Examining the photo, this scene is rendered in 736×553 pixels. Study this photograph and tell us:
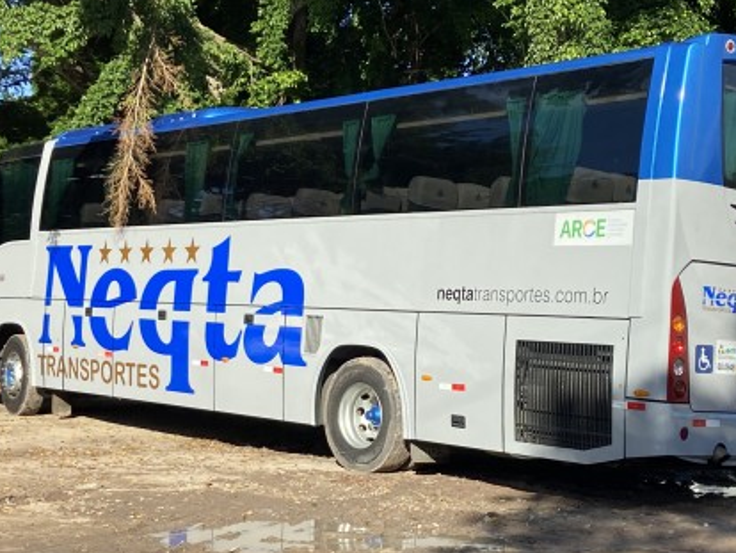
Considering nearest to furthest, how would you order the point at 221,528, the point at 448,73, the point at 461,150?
the point at 221,528
the point at 461,150
the point at 448,73

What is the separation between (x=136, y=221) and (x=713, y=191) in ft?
23.3

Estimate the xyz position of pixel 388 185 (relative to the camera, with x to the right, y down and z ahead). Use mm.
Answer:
(185, -822, 10935)

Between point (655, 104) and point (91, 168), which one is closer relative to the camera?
point (655, 104)

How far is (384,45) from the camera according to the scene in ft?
60.0

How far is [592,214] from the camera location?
30.0ft

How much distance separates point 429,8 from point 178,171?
20.9 ft

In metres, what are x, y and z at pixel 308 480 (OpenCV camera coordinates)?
(-0.52, 1.80, 10.74)

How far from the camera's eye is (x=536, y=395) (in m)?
9.54

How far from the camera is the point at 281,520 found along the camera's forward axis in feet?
29.3

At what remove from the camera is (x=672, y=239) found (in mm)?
8640

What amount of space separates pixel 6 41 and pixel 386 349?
6.27 m

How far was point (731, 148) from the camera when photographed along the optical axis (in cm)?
900

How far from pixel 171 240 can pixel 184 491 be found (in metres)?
3.89

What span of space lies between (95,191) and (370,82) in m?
5.47

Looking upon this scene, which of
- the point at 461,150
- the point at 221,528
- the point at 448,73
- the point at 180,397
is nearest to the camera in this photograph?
the point at 221,528

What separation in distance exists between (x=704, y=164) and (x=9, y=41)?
858cm

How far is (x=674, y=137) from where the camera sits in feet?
28.4

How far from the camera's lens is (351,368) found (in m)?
11.2

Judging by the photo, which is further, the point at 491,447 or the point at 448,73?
the point at 448,73

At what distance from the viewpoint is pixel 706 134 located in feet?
28.8

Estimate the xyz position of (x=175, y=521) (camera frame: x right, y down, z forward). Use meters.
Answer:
(-1.39, 1.76, 8.81)
